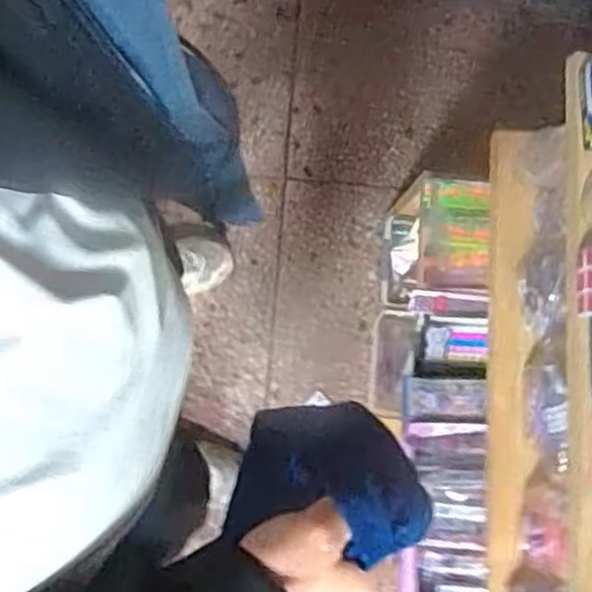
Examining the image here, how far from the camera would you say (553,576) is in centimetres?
76.7

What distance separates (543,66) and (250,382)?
880 millimetres

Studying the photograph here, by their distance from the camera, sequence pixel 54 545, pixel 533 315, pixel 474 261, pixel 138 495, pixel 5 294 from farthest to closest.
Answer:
pixel 474 261 > pixel 533 315 > pixel 138 495 > pixel 54 545 > pixel 5 294

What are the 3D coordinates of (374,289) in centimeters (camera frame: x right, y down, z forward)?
(15.9, -1.9, 151.2)

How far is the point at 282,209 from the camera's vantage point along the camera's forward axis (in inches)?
59.64

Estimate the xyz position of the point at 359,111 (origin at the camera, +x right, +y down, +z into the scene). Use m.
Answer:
(0.134, -0.392, 1.527)

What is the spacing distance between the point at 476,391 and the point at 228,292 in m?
0.621

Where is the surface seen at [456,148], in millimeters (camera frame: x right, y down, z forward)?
(333, -309, 1514)

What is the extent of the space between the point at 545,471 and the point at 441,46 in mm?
1034

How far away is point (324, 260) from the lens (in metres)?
1.509

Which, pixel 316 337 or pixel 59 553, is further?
pixel 316 337

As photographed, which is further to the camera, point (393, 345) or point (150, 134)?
point (393, 345)

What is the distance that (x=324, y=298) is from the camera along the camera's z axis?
1500mm

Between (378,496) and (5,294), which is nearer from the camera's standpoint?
(5,294)

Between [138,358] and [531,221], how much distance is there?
584 millimetres

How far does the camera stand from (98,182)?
1.150 feet

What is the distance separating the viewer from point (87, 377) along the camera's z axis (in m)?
0.355

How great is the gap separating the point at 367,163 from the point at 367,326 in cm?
33.4

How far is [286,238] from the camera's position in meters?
1.510

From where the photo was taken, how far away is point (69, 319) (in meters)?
0.326

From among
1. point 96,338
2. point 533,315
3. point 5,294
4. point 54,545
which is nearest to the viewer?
point 5,294

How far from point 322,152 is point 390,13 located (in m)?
0.351

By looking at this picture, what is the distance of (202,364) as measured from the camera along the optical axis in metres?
1.448
